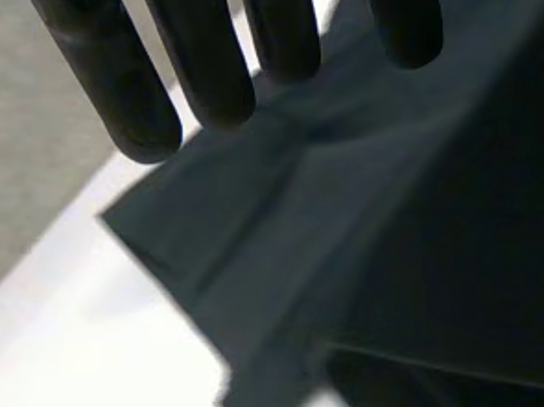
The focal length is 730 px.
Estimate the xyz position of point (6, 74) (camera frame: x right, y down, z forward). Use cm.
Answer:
(-23.6, -11.6, 70.2)

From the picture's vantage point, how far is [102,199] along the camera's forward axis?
67.7 centimetres

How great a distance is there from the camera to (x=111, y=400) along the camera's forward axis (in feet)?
1.298

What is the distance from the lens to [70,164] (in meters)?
0.737

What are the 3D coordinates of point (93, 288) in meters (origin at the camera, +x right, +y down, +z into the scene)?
(-0.123, 0.060, 0.529)

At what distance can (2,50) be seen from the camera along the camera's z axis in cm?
69.7

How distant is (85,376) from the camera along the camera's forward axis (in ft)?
1.442

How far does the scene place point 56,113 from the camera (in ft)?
2.372

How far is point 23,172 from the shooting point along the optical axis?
72.2cm

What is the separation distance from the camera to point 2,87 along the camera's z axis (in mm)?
703

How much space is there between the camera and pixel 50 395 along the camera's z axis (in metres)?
0.455
